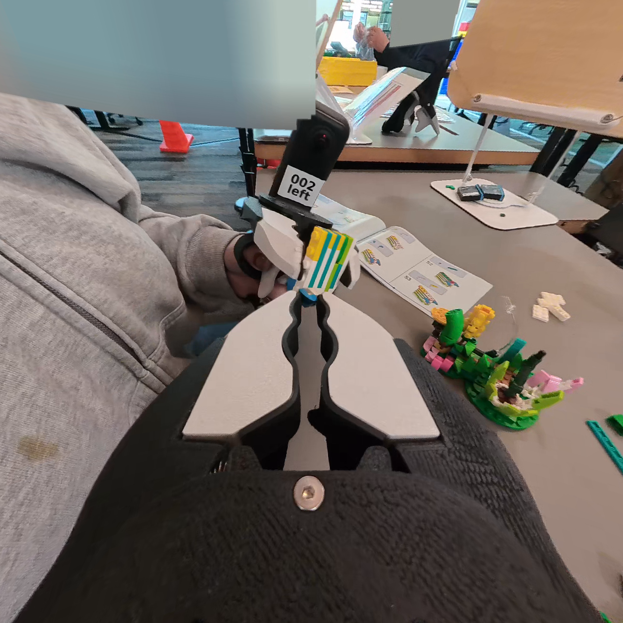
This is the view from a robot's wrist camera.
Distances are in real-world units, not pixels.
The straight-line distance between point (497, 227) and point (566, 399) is 34.5 centimetres.
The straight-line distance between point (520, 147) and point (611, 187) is 235.0 centimetres.
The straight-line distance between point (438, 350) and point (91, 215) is 31.7 centimetres.
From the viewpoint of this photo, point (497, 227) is 48.2 centimetres away.
